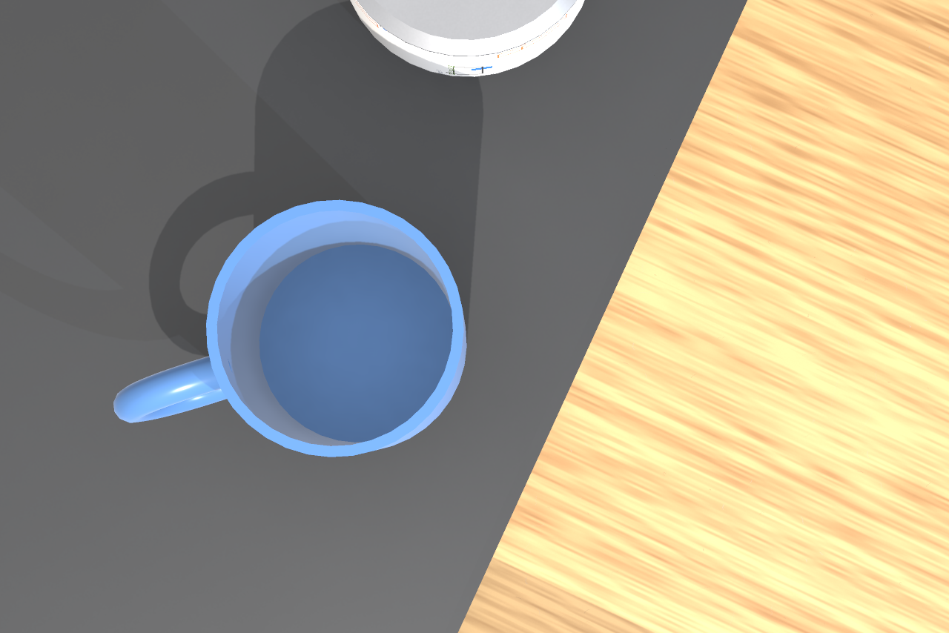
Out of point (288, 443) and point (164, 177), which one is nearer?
point (288, 443)

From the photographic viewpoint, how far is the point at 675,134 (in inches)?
18.61

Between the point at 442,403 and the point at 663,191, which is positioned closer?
the point at 442,403

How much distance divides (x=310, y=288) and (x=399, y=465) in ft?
0.213

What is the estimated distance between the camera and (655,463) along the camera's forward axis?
2.950 feet

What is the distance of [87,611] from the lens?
1.515 feet

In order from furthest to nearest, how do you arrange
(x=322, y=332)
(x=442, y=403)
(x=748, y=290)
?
1. (x=748, y=290)
2. (x=322, y=332)
3. (x=442, y=403)

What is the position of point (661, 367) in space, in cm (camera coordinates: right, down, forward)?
(12.0, 3.2, 90.4)

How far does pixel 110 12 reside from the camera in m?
0.477

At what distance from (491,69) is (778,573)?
52.9 centimetres

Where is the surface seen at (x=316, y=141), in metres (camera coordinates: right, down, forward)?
(-0.053, -0.059, 0.473)

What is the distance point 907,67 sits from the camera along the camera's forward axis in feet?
3.011

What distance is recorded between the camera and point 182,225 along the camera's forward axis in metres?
0.471

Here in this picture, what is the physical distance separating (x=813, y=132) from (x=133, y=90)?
21.82 inches

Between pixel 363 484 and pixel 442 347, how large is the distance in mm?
52

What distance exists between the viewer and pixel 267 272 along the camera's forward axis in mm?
435

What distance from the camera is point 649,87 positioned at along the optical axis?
47.4 centimetres

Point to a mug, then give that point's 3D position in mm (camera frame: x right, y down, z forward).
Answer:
(323, 334), at (-50, 6, 464)
